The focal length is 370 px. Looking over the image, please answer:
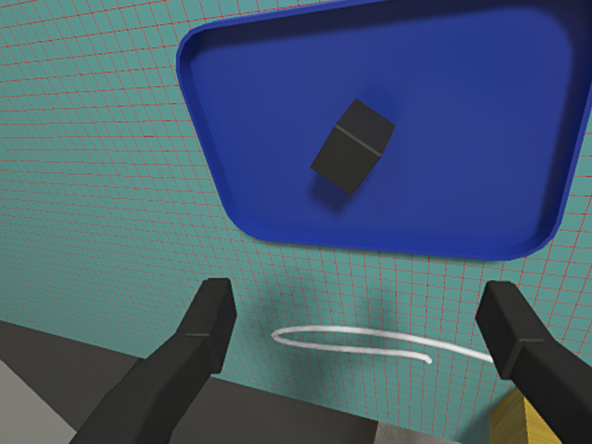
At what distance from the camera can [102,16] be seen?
0.295 m

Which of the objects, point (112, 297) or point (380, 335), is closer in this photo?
point (380, 335)

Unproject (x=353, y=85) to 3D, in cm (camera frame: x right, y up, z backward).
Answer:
(3.9, 9.2, -24.8)

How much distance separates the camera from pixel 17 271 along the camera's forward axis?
64.0cm

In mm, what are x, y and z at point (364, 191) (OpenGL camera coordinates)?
(55, 25, -291)

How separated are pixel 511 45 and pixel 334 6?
102 mm

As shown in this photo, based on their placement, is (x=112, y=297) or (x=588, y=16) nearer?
(x=588, y=16)

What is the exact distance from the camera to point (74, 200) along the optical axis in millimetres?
456

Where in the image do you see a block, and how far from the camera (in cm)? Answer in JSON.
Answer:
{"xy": [353, 147], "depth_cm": 21.8}

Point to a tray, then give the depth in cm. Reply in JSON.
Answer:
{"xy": [445, 94], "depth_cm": 22.8}

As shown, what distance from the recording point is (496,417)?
1.242ft

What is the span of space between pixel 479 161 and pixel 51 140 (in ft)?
1.370

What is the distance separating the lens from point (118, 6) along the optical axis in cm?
28.5

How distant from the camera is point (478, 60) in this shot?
0.211 meters

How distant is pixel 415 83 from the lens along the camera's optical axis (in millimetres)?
232

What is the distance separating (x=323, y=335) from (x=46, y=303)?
0.539 meters

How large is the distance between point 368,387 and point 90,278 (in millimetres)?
428

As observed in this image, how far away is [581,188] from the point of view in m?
0.231
